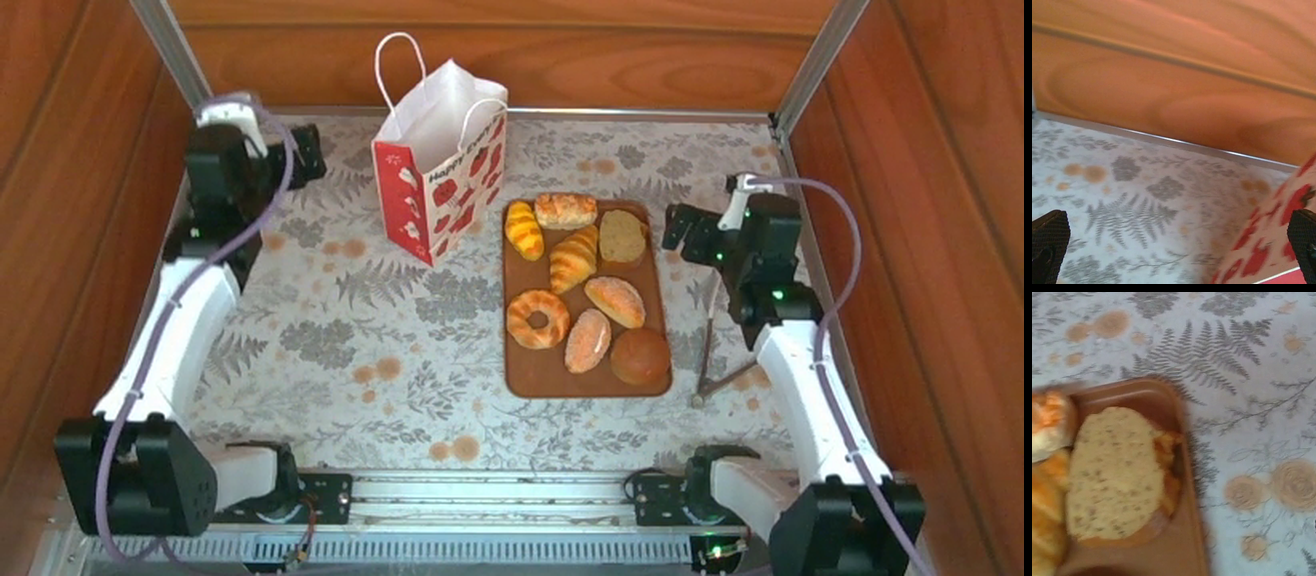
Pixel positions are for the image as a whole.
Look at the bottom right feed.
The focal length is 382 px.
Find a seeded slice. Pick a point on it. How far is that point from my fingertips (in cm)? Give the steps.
Where the fingertips would meet: at (1142, 510), depth ≈ 9.6 cm
Seeded slice: at (1114, 472), depth ≈ 30.1 cm
Forward = object depth - fingertip depth = 30.1 - 9.6 = 20.5 cm
Right of the fingertips ≈ -1.7 cm
Down from the fingertips ≈ 3.8 cm
Distance = √(forward² + right² + down²) = √(20.5² + (-1.7)² + 3.8²) = 20.9 cm
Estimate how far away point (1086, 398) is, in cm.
37.2
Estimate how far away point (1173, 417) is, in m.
0.339
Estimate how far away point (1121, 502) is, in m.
0.288
